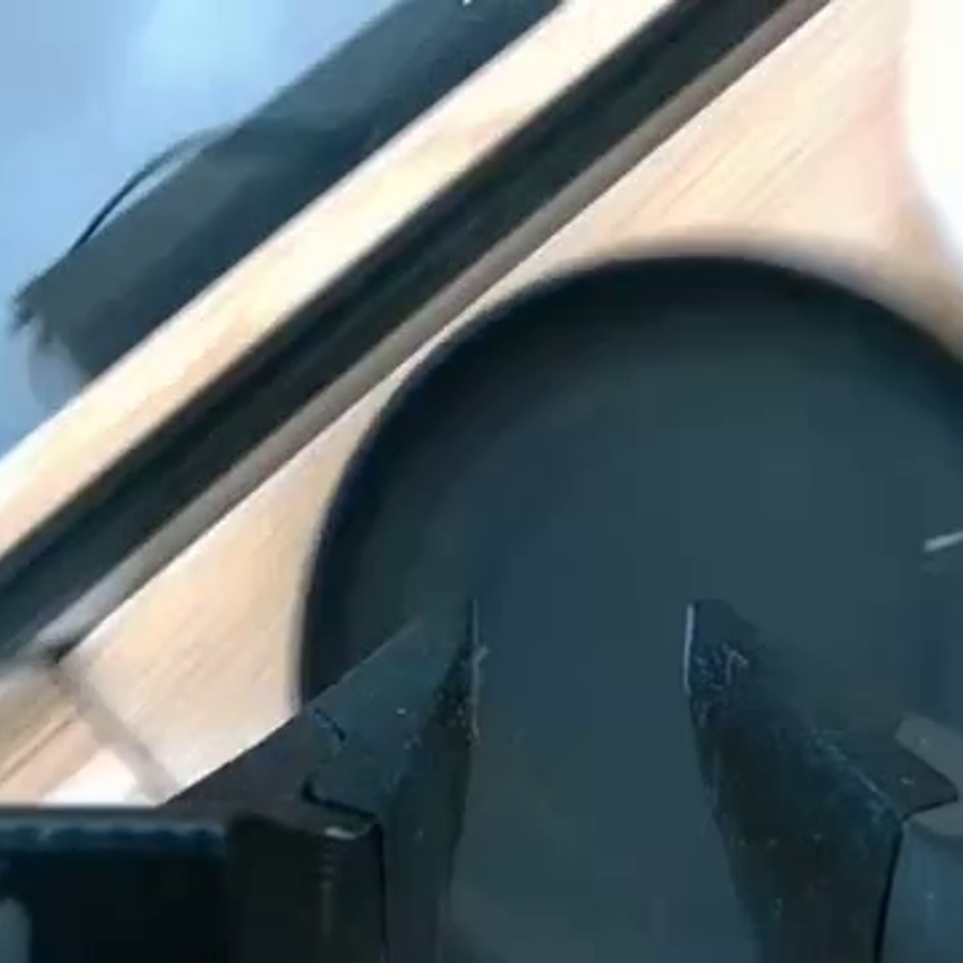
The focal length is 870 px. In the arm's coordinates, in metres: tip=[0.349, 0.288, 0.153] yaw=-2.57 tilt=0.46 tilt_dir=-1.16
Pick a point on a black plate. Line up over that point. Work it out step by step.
Black plate: pixel (696, 432)
Where the gripper would land: (519, 608)
Offset right in the image ≈ 0.046 m
Offset up in the image ≈ 0.046 m
Image right, in the arm's axes = (cos(yaw), sin(yaw)) = (cos(-2.57), sin(-2.57)) = (-0.841, -0.541)
Image up, in the arm's axes = (-sin(yaw), cos(yaw)) = (0.541, -0.841)
Move = offset right · image right + offset up · image up = 0.046 · (-0.841, -0.541) + 0.046 · (0.541, -0.841) = (-0.014, -0.064) m
New position = tip + move = (0.349, 0.288) + (-0.014, -0.064) = (0.335, 0.224) m
Distance to move = √((-0.014)² + (-0.064)²) = 0.066 m
Lined up before moving (within 0.02 m)? 0.066 ≥ 0.02, so no
